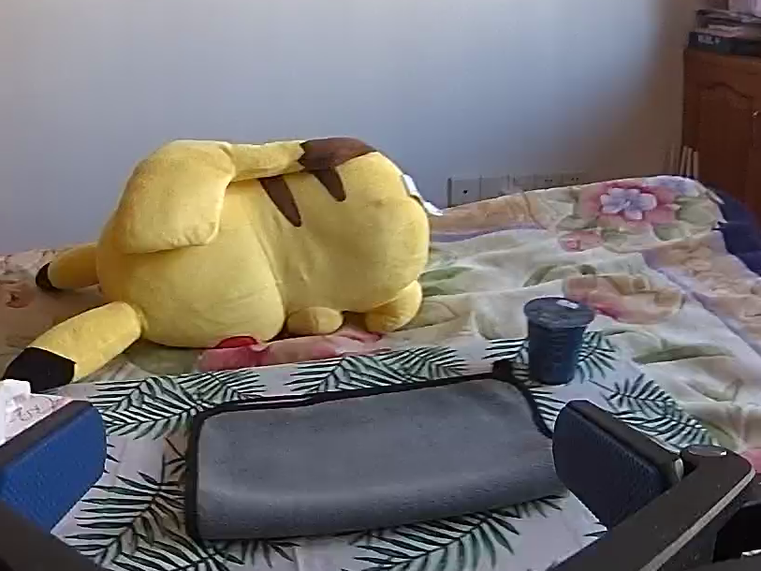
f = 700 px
To make the yellow plush toy bump the dark blue cup by a sideways shove, should the shove go leftward or rightward, as the camera sees it?
A: rightward
B: leftward
A: rightward
If you listed the objects in the order a Hebrew reader scans a line, which comes first, the dark blue cup or the yellow plush toy?
A: the dark blue cup
B: the yellow plush toy
A: the dark blue cup
